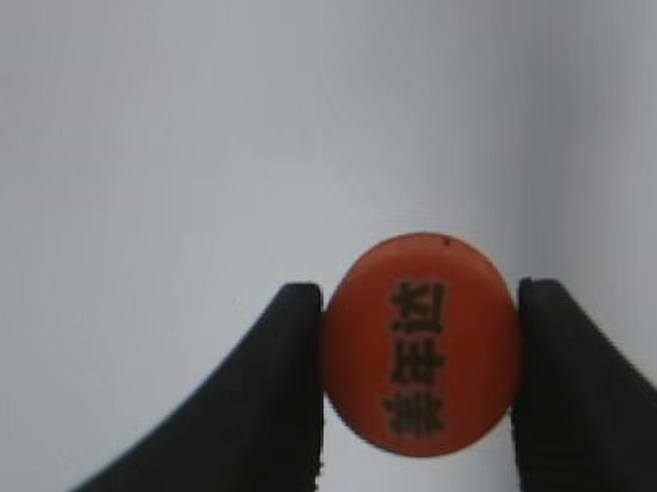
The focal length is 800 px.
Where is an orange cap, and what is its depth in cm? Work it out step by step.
Position in the image: (422, 341)
Endpoints: (421, 233), (421, 456)
Apparent size = 456 − 233 = 223 px
Actual size ≈ 3.1 cm
Distance from the camera = focal length × actual size ÷ apparent size = 800 × 3.1 ÷ 223 = 11.1 cm
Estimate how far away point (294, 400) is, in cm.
9.3
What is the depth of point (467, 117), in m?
0.312
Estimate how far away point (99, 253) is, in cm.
31.3
